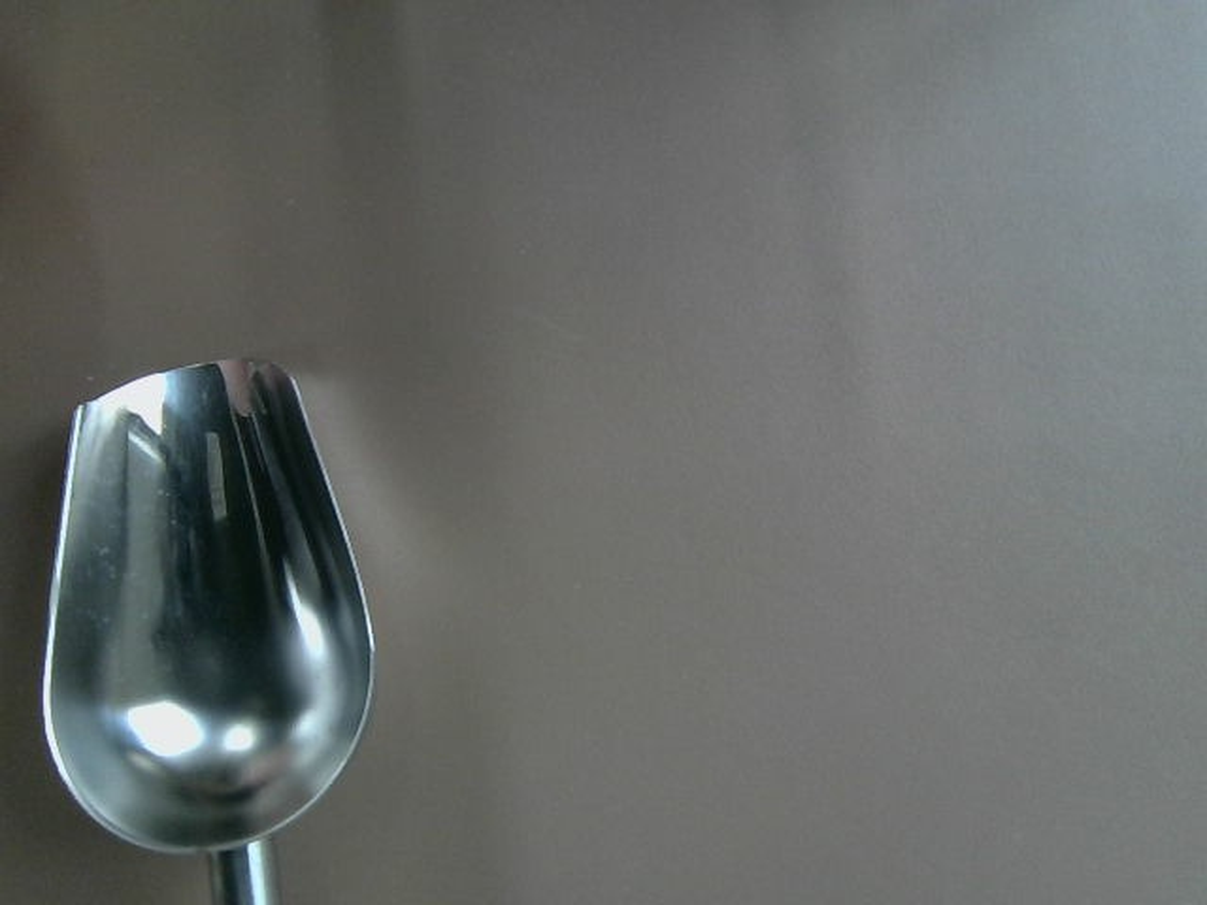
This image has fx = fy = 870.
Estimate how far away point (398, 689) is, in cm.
29.0
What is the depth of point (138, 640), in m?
0.262
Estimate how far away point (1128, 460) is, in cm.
29.2
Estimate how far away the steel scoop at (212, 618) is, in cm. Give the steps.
Real span ≈ 14.5 cm
Edge pixels: (195, 851), (232, 360)
Span in pixels = √((232 − 195)² + (851 − 360)²) = 492 px
Distance = focal length × real span / span in pixels = 870 × 14.5 / 492 = 25.6 cm
